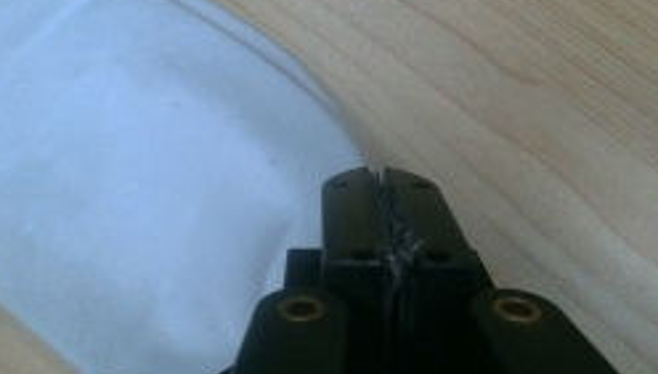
How far is the spot at pixel (x=136, y=372) from the spot at pixel (x=136, y=46) in centimetres? Leave out the unit. -> 8.2
Relative to the camera, is the spot at pixel (x=412, y=250) farther off than the spot at pixel (x=1, y=263)? -> No
the depth at the spot at pixel (x=136, y=46) in centimetres? Leave out the unit. -> 15.0
In the actual world, the spot at pixel (x=412, y=250) is how far from the spot at pixel (x=455, y=322) in centimetres? Leave out the unit. -> 1.1
Please determine how far apart the spot at pixel (x=338, y=242) and the spot at pixel (x=1, y=263) are. [centimetres] Leave out the unit. -> 10.1
Camera-to-spot at pixel (x=441, y=277) range in centimetres? Leave out the unit. -> 7.6
Which has the lower depth value, the spot at pixel (x=136, y=372) or the spot at pixel (x=338, y=242)? -> spot at pixel (x=338, y=242)
the depth at the spot at pixel (x=455, y=322) in centimetres? Leave out the unit. -> 7.7
